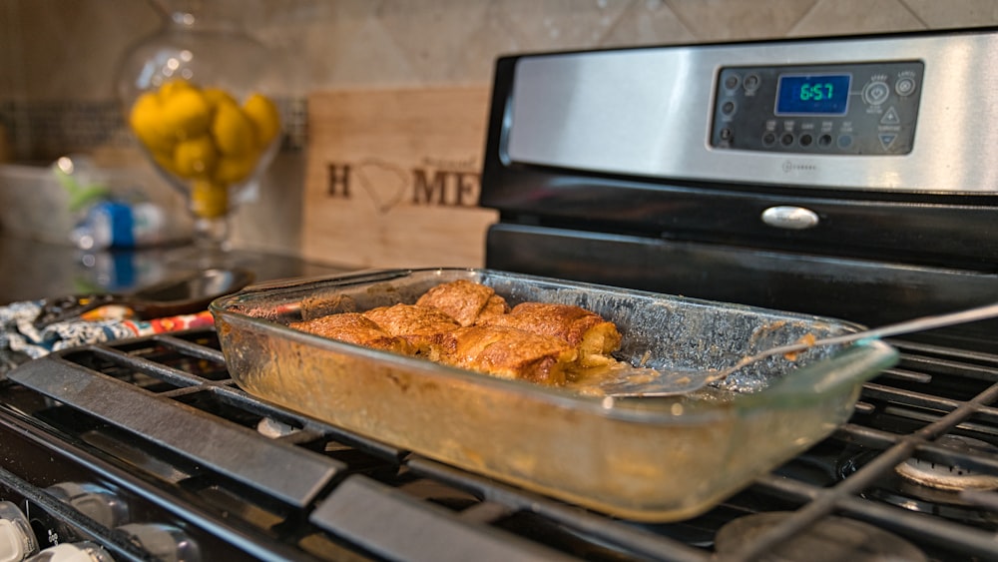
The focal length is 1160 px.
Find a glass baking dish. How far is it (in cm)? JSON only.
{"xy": [555, 418], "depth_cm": 57.4}
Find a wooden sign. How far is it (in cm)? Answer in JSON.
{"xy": [396, 179], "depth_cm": 135.5}
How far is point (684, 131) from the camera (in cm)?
95.0
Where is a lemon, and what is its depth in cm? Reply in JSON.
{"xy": [150, 124], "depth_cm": 136.5}
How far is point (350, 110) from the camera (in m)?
1.394
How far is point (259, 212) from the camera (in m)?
1.554
